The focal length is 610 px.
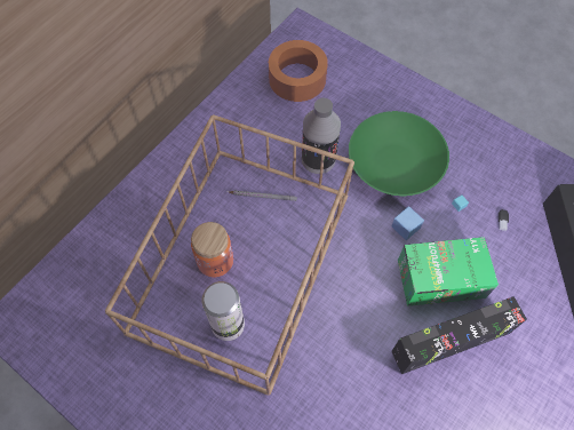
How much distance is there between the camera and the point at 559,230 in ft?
3.32

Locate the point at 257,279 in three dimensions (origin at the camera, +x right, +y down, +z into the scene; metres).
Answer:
(-0.049, 0.107, 1.008)

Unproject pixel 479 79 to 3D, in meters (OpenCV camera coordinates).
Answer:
(0.631, -0.445, 1.999)

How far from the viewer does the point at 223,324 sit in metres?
0.88

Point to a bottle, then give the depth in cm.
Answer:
[320, 135], 99.2 cm

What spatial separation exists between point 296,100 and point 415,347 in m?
0.53

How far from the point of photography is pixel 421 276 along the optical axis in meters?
0.94

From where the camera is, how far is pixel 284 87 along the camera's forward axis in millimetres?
1140

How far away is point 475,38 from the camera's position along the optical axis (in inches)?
81.79

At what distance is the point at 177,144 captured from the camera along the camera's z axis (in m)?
1.12

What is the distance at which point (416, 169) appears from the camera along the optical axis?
1097 millimetres

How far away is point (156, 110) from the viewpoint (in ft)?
3.97

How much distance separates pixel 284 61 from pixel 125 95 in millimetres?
316

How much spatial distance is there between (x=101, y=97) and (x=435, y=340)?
2.229 feet
